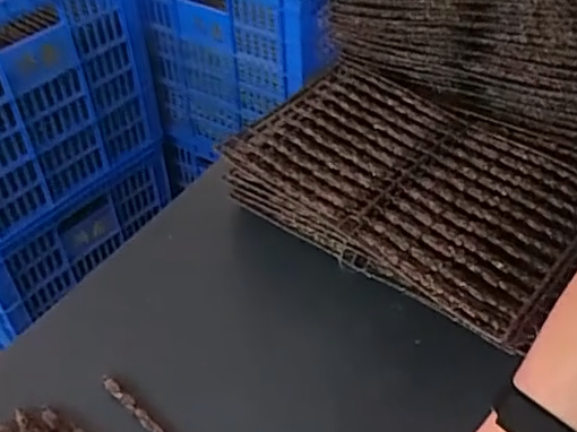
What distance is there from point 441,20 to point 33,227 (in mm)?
867

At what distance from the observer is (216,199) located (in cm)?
74.2

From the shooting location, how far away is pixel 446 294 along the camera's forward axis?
0.565 metres

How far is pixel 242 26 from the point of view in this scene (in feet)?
3.716

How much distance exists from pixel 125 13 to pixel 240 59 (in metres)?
0.214

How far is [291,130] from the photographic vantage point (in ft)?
2.349

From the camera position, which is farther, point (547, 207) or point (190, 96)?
point (190, 96)

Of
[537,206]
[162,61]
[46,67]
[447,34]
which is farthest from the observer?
[162,61]

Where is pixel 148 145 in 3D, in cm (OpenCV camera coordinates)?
(-28.7, -14.6, 136.1)

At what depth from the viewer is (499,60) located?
27.91 inches

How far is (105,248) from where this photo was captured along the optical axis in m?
1.411

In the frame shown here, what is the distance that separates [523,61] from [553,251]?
0.227m

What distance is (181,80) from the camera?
131.7cm

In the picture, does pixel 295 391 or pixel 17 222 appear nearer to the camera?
pixel 295 391

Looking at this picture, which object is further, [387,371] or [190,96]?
[190,96]

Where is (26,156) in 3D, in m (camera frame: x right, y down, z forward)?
(-0.451, -0.103, 1.152)

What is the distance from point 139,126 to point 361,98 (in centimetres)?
68.9

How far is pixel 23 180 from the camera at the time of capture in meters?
1.172

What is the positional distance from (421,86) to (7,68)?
2.192 feet

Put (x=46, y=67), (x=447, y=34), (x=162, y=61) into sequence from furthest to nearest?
(x=162, y=61), (x=46, y=67), (x=447, y=34)

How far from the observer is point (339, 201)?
64.4 centimetres

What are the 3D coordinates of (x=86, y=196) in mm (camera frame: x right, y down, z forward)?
(-400, -40, 1318)

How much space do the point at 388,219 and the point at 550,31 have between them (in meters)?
0.258
